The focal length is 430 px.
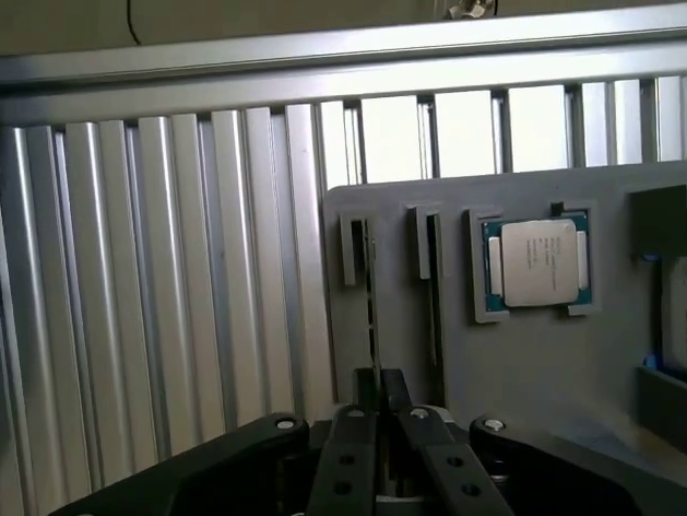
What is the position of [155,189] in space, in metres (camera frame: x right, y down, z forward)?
(-0.103, -0.037, 0.236)

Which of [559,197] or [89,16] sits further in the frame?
[89,16]

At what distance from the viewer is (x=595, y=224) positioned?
216 mm

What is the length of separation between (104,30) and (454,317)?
4.030 feet

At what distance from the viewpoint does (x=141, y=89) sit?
23.5 cm

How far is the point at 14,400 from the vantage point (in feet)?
0.792

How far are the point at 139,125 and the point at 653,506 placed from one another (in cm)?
25.8

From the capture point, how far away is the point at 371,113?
233 mm

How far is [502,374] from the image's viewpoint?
0.230 meters

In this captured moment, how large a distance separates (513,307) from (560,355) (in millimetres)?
41

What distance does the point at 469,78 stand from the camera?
9.11 inches

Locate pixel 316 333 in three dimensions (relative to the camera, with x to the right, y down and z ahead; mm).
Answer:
(-15, 42, 237)

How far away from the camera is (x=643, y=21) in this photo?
0.748ft

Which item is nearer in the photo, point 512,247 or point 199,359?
point 512,247

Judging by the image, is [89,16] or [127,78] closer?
[127,78]

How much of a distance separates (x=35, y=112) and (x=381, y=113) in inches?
7.48

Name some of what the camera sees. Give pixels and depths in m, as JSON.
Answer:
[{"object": "grey tray", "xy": [520, 370], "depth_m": 0.230}]

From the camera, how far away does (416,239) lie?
8.30 inches
